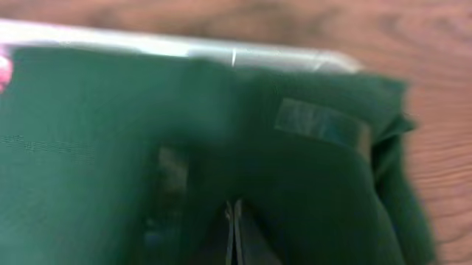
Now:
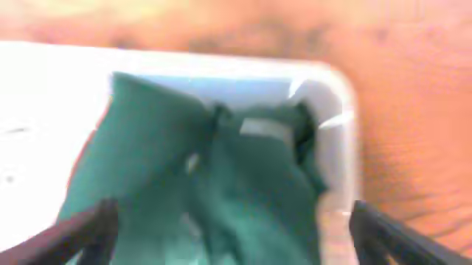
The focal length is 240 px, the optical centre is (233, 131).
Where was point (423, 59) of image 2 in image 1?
[433, 53]
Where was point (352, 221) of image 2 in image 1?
on the gripper
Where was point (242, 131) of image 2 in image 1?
moved
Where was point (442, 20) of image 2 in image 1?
[453, 11]
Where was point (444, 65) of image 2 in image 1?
[454, 60]
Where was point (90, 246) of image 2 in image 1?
on the gripper
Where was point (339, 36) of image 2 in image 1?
[344, 25]
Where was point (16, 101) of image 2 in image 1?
out of view
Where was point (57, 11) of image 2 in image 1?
out of view
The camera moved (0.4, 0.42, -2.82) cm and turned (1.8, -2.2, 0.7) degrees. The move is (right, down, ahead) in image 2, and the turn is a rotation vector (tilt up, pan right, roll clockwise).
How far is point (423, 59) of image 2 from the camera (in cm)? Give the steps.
In image 1: (433, 53)
Lens distortion: small
With the camera's turn undone = (433, 53) rotated by (-1.8, 2.2, -0.7) degrees = (446, 56)
Disparity in x = 446 - 423 = 23 px
Pixels from centre = 446 - 233 = 213 px
Depth = (focal length * move right - pixels from centre * move ahead) / disparity = (240 * 0.4 - 213 * (-2.82)) / 23 = (96 - (-600.66)) / 23 = 696.66 / 23 = 30.3 cm
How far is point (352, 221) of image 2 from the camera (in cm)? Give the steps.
In image 1: it moves with the camera, so can't triangulate
Depth by eye: about 9.4 cm
